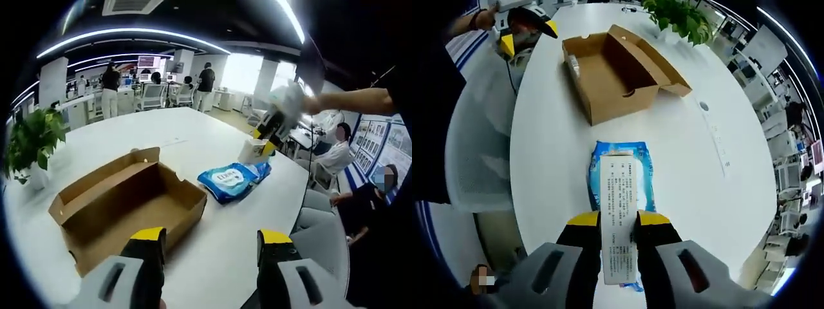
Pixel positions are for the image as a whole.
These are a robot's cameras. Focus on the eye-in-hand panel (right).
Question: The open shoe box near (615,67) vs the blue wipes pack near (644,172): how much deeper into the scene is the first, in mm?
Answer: From the viewpoint, the open shoe box near (615,67) is farther than the blue wipes pack near (644,172) by approximately 119 millimeters.

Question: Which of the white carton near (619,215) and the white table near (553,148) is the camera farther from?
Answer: Measured from the camera, the farther of the white carton near (619,215) and the white table near (553,148) is the white table.

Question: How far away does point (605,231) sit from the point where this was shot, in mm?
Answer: The z-distance from the camera to point (605,231) is 87 millimeters.

